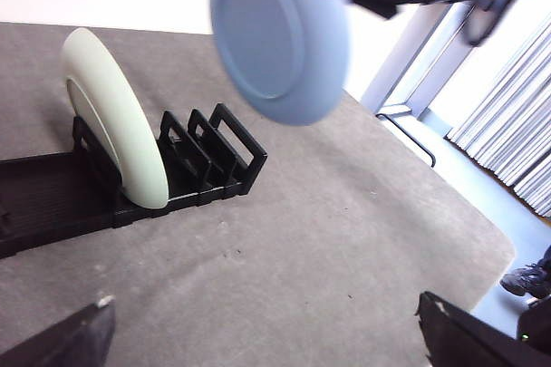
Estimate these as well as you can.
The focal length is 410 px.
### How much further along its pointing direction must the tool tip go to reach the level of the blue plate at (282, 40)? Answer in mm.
263 mm along the approach axis.

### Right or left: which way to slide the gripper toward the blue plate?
Should be right.

